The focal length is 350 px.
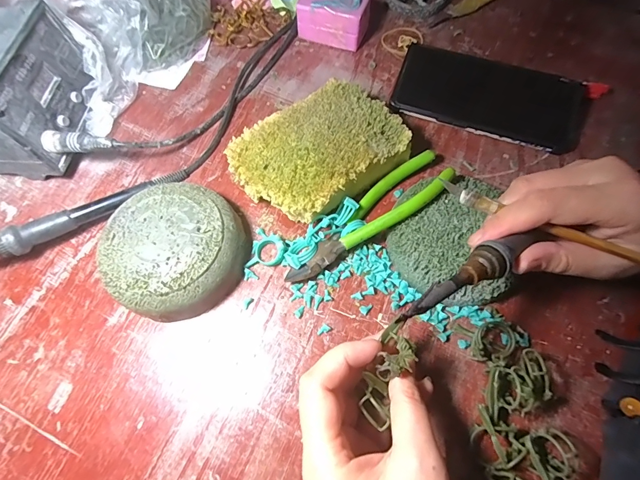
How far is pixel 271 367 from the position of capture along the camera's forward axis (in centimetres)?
25.0

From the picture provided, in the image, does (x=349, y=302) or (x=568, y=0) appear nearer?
(x=349, y=302)

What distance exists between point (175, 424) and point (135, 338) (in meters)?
0.069

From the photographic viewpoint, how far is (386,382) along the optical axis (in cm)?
21.2

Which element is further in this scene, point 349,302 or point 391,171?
point 391,171

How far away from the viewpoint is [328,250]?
0.266 metres

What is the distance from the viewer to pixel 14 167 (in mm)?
301

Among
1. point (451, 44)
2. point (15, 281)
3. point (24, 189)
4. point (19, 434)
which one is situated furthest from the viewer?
point (451, 44)

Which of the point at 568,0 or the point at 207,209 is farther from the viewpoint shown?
the point at 568,0

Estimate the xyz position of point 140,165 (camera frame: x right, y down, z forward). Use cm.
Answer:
(-16.6, -6.9, 32.2)

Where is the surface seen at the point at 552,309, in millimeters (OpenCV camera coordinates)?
(175, 52, 261)

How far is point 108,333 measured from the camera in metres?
0.263

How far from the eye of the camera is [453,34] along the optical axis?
38.3 cm

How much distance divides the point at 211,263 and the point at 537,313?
243 millimetres

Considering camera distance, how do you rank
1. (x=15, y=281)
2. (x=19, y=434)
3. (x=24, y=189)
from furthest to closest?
(x=24, y=189) → (x=15, y=281) → (x=19, y=434)

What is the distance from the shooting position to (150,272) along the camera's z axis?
244 mm

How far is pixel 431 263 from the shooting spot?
25.7cm

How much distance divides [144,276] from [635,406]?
311 mm

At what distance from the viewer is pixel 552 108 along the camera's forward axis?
0.325 metres

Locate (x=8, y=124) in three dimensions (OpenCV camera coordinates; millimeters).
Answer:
(-231, -86, 258)

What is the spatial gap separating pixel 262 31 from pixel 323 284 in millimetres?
300

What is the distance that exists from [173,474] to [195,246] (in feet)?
0.492
